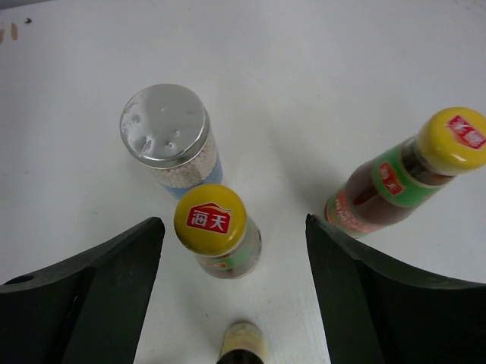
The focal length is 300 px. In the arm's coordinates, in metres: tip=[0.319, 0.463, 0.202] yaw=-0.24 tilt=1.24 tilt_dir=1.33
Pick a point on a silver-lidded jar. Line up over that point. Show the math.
Silver-lidded jar: pixel (164, 120)
Where the gripper would land: (234, 222)
Offset right in the image ~ -0.045 m
Offset up in the image ~ 0.070 m
Image right, in the arm's axes = (cos(yaw), sin(yaw)) = (cos(-0.24), sin(-0.24)) = (0.971, -0.238)
Image up, in the arm's axes = (-sin(yaw), cos(yaw)) = (0.238, 0.971)
Move = offset right * image right + offset up * image up = -0.045 * (0.971, -0.238) + 0.070 * (0.238, 0.971) = (-0.027, 0.079) m
Goal = tip + move = (0.319, 0.463) + (-0.027, 0.079) = (0.292, 0.542) m
Distance to move = sqrt((-0.027)**2 + 0.079**2) = 0.083 m
Already lined up (within 0.02 m)? 0.083 >= 0.02, so no
